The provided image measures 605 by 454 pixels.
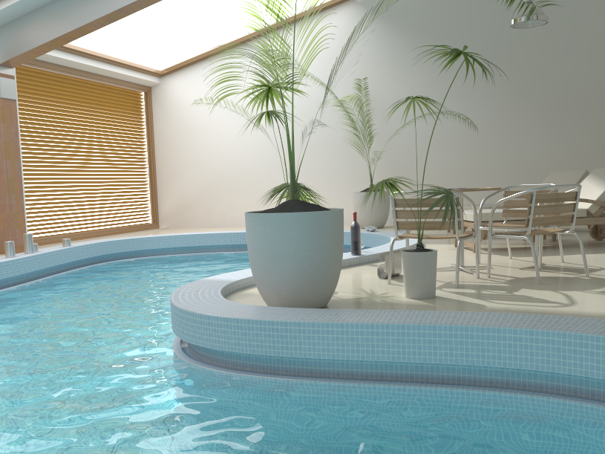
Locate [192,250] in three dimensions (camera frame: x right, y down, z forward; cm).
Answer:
(-184, 39, 1096)

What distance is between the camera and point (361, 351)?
3477 mm

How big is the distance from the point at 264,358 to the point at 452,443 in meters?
1.38

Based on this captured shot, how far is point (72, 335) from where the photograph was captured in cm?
494

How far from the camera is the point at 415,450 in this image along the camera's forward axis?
2.61 m

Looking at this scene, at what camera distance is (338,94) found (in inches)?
500

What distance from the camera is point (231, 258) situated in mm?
9922

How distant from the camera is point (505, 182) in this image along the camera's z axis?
1188 centimetres

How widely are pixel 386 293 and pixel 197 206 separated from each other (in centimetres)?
948

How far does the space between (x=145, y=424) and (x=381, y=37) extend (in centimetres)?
1060

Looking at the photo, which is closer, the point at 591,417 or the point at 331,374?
the point at 591,417

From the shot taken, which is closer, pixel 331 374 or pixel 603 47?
pixel 331 374

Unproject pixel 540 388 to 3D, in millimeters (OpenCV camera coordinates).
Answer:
(1180, 801, 3295)

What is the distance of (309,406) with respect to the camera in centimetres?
318

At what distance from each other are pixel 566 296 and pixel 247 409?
2.45 m

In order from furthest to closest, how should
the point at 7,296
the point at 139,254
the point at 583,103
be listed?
the point at 583,103
the point at 139,254
the point at 7,296

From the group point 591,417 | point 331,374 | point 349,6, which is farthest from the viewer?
point 349,6

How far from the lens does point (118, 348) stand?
449 cm

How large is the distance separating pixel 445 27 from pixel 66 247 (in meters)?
7.62

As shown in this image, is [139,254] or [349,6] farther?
[349,6]

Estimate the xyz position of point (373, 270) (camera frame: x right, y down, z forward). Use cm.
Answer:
(65, 40, 607)

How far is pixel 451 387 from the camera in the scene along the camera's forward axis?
338cm

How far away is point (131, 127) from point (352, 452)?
12.0 meters
